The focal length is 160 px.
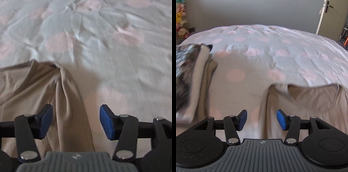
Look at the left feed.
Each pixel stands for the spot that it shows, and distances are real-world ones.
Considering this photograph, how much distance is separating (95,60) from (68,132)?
147 millimetres

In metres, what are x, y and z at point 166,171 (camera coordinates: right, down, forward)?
(0.029, 0.032, 0.048)

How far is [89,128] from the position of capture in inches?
8.80

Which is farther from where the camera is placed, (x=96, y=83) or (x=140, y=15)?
(x=140, y=15)

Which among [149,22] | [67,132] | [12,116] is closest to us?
[67,132]

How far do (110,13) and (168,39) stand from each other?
0.568ft

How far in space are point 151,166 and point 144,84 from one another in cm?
21.9

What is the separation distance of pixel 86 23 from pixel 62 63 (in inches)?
5.72

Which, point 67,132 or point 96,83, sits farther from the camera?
point 96,83

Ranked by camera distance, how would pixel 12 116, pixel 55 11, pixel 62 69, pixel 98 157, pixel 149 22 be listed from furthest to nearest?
1. pixel 55 11
2. pixel 149 22
3. pixel 62 69
4. pixel 12 116
5. pixel 98 157

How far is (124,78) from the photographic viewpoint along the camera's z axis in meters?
0.270

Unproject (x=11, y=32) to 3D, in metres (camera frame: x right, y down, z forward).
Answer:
(-0.208, -0.148, 0.404)

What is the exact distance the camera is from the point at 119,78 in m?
0.271

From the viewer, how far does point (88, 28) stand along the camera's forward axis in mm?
367

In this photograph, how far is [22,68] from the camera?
12.14 inches

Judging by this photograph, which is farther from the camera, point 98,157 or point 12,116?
point 12,116

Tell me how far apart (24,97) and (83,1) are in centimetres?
35.9

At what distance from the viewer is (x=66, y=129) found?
0.714ft

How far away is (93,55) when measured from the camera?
1.014 ft

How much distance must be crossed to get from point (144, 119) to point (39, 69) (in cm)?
19.9

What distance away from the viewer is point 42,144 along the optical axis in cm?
20.3

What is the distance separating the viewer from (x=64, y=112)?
233 millimetres

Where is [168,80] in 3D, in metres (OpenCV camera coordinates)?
(0.143, -0.007, 0.256)
